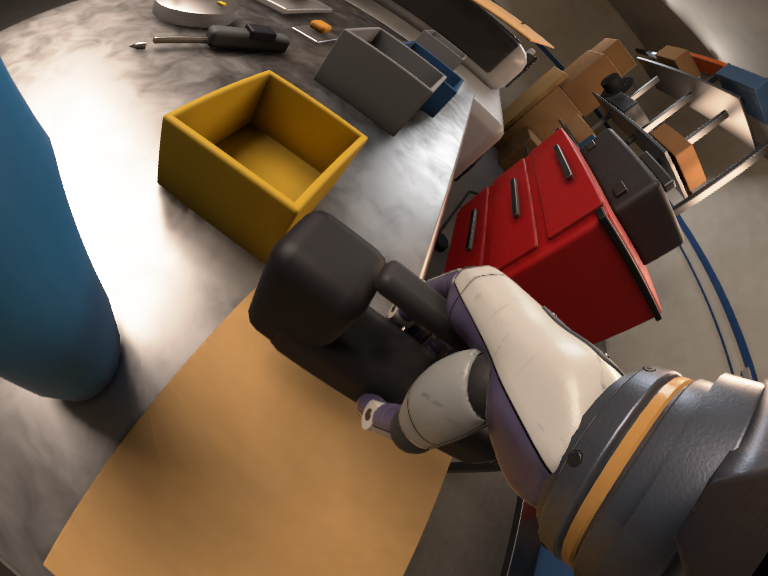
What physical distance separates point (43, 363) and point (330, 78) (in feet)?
1.762

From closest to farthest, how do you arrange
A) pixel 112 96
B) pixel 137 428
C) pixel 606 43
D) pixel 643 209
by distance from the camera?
pixel 137 428 → pixel 112 96 → pixel 643 209 → pixel 606 43

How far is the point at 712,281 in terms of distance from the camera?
2.180 m

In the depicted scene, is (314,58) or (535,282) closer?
(314,58)

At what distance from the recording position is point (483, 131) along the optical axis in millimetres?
1480

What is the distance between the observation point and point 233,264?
248 mm

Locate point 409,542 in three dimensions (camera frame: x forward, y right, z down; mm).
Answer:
(215, 23, 226)

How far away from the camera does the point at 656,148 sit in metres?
1.347

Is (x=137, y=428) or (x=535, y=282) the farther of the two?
(x=535, y=282)

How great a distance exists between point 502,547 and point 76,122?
209.8cm

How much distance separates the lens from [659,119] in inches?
62.02

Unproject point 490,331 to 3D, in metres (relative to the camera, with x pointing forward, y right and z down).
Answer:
(0.098, 0.035, 0.014)

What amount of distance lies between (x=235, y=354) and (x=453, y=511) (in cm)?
142.7

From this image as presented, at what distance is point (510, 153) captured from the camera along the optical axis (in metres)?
3.337

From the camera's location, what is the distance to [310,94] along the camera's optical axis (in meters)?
0.425

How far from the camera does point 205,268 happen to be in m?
0.231

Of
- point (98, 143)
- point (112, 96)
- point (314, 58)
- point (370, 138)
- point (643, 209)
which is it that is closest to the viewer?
point (98, 143)

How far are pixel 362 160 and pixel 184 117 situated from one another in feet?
0.865

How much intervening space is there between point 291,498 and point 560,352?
211 mm

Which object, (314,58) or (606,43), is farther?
(606,43)

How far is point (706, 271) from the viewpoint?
2.301 meters

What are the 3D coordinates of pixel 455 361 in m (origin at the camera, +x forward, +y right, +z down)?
(0.100, 0.023, 0.024)

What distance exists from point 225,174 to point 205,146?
27 mm
